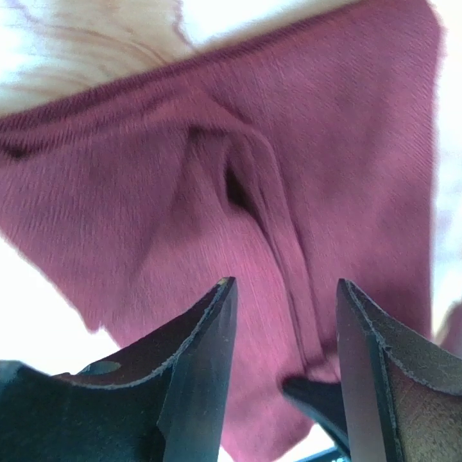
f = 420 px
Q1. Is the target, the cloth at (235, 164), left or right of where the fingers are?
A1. Left.

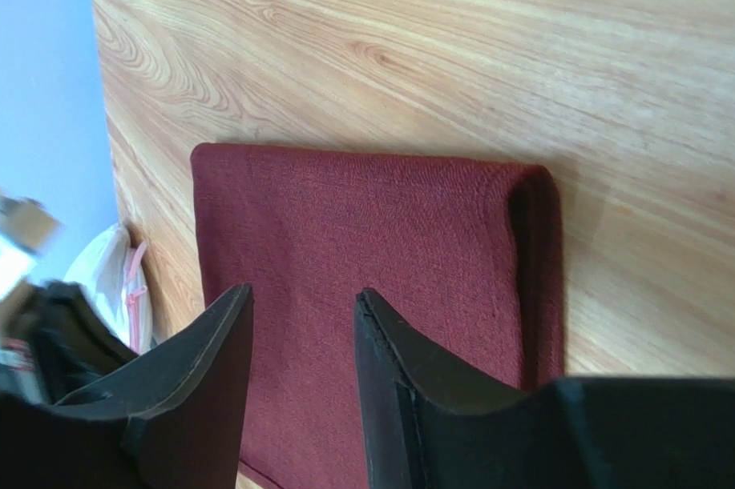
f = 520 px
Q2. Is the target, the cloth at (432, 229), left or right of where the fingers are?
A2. Right.

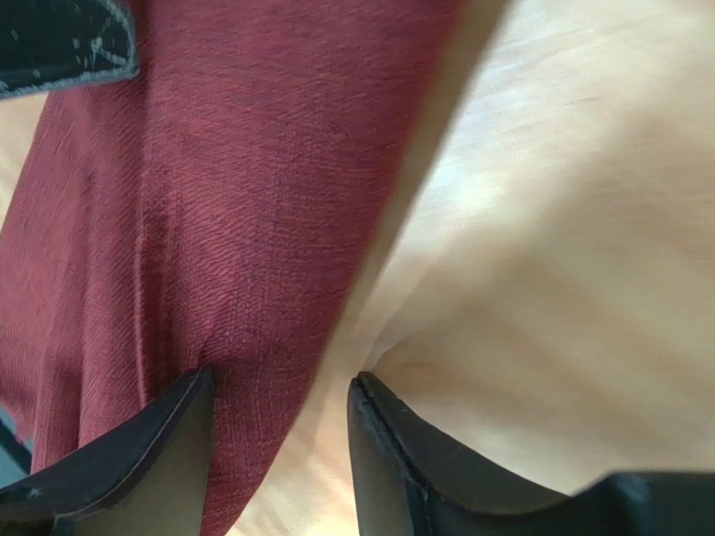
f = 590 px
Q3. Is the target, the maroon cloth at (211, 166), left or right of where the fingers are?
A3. Left.

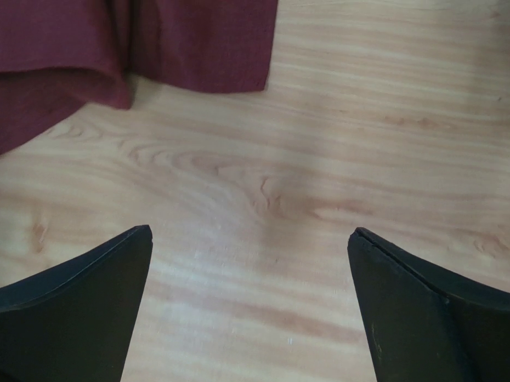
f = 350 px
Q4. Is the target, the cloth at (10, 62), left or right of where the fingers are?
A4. Left.

